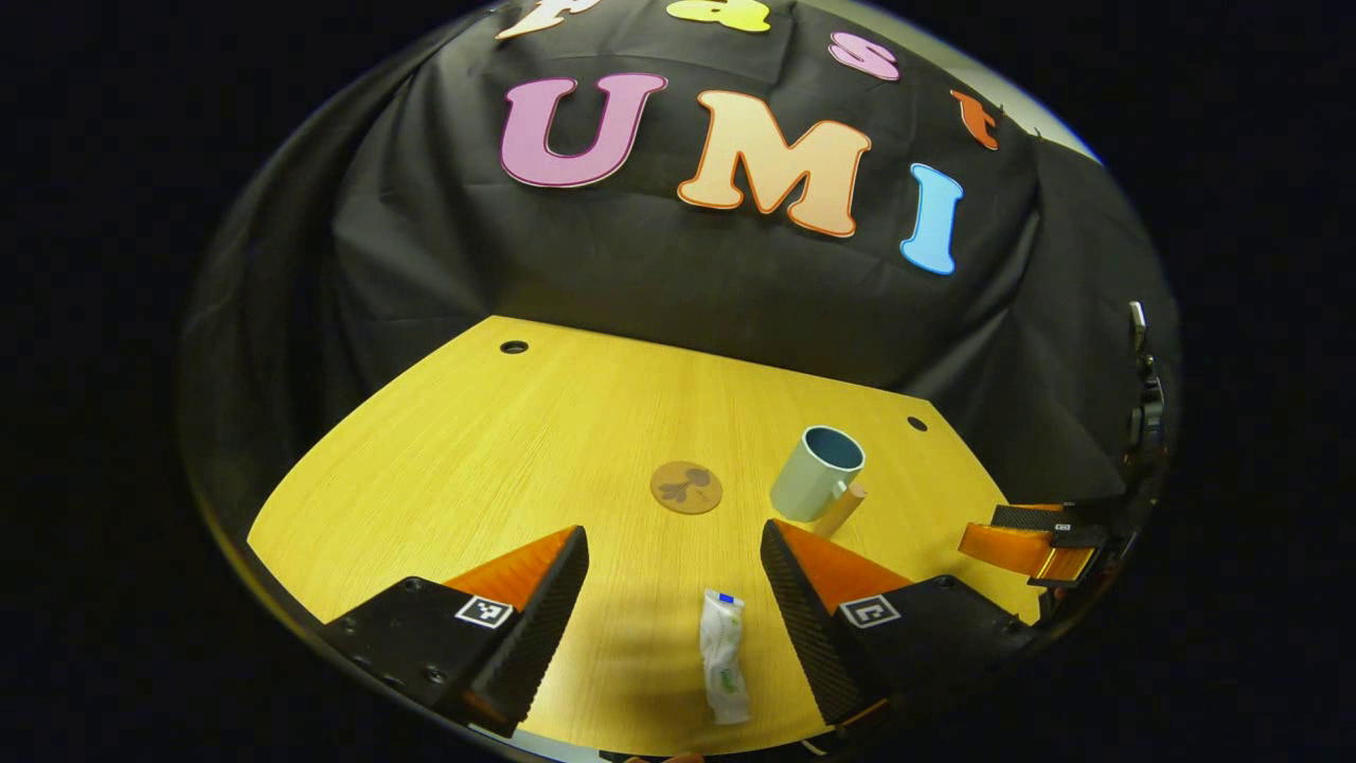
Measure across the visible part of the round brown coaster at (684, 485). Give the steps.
Actual size ≈ 7.8 cm
Edge pixels: (650, 487), (720, 487)
Size in pixels = 720 - 650 = 70 px
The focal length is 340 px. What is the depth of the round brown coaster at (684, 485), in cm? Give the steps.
Depth = focal length × actual size / size in pixels = 340 × 7.8 / 70 = 37.9 cm
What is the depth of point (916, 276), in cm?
55.9
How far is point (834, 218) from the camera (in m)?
0.51
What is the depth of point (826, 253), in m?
0.55
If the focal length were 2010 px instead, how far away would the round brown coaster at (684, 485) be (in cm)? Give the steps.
Depth = focal length × actual size / size in pixels = 2010 × 7.8 / 70 = 224.0 cm
